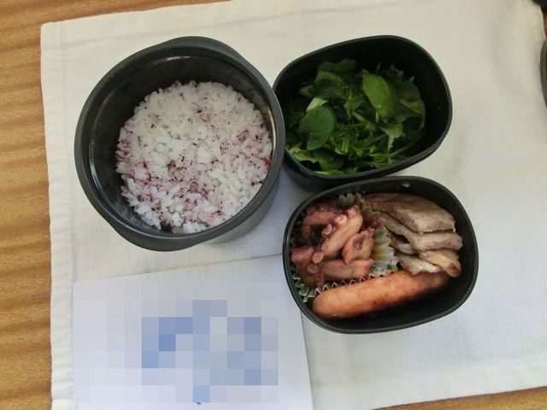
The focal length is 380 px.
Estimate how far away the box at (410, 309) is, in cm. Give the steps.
Endpoints: (281, 257), (479, 257)
True size ≈ 13.9 cm
Size in the image = 479 - 281 = 198 px
Depth = focal length · true size / size in the image = 380 · 13.9 / 198 = 26.7 cm
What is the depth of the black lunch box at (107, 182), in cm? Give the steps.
Endpoints: (179, 37), (178, 250)
True size ≈ 15.3 cm
Size in the image = √((179 - 178)² + (250 - 37)²) = 213 px
Depth = focal length · true size / size in the image = 380 · 15.3 / 213 = 27.3 cm
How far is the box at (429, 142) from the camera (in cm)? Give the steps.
Endpoints: (284, 119), (447, 83)
True size ≈ 12.4 cm
Size in the image = √((447 - 284)² + (119 - 83)²) = 167 px
Depth = focal length · true size / size in the image = 380 · 12.4 / 167 = 28.2 cm
